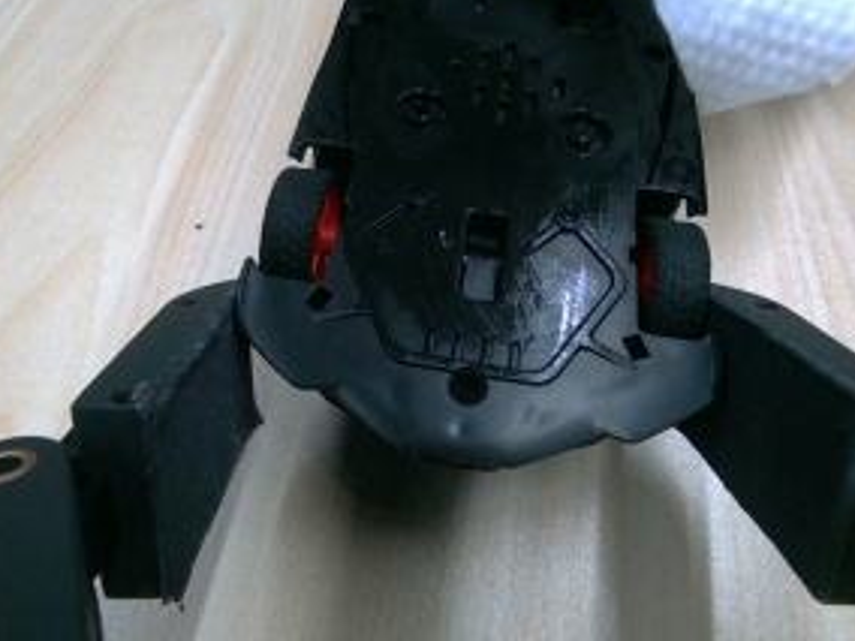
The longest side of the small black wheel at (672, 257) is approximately 0.015 m.
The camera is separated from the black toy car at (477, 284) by 0.082 m.
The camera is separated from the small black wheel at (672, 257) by 0.082 m.
